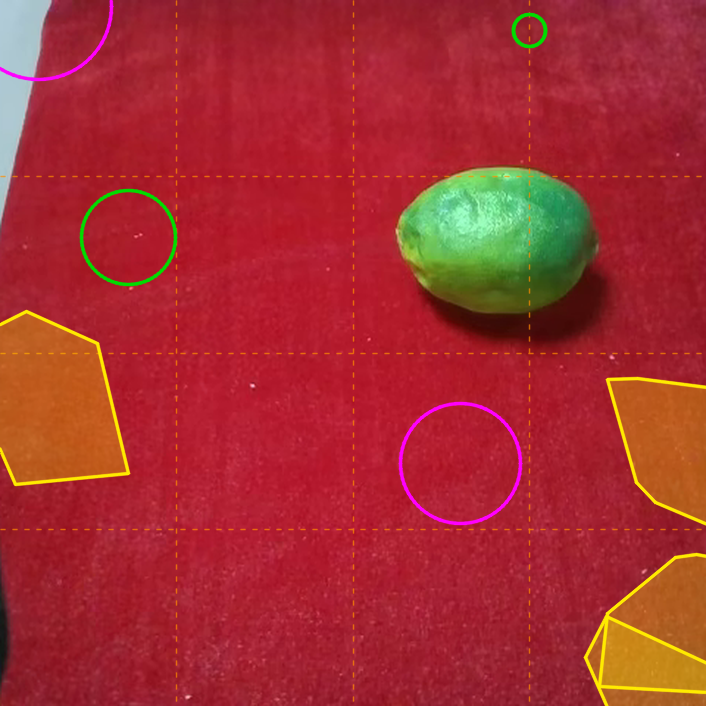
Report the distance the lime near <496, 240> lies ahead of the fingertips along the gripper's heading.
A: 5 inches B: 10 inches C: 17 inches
B
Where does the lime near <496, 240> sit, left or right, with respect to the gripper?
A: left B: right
B
